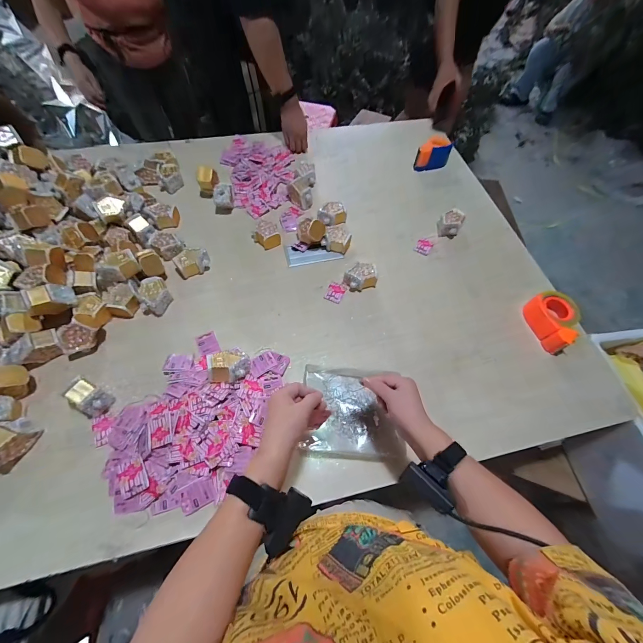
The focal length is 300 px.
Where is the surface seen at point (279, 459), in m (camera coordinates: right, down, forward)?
(-0.052, 0.168, 0.358)

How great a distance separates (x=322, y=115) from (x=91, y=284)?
142.8cm

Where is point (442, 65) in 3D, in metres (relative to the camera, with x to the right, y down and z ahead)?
(0.436, -0.918, 1.060)

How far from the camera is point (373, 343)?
717 mm

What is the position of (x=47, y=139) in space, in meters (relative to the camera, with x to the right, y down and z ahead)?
(-1.409, -0.938, 1.521)

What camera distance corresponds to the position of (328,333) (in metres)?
0.726

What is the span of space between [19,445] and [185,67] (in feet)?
5.059

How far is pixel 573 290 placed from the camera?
1.905 m

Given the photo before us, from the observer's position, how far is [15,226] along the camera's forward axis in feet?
2.270

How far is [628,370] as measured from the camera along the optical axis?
2.365 feet

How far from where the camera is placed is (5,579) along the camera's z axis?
46.5 cm

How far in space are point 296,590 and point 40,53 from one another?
233.3 cm

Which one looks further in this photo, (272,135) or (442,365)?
(272,135)

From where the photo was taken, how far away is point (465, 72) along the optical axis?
5.227 ft

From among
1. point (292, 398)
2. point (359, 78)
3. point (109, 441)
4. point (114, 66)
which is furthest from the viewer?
point (359, 78)

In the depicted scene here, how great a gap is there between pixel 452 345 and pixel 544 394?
247mm

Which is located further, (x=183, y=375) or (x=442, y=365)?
(x=442, y=365)

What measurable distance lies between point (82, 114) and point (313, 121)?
4.026ft

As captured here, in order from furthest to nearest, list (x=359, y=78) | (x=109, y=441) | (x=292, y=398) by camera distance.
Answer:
(x=359, y=78), (x=109, y=441), (x=292, y=398)

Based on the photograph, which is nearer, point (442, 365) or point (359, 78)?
point (442, 365)

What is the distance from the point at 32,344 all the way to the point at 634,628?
2.994 feet

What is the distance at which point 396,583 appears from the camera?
249 mm

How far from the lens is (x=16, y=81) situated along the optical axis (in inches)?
52.68
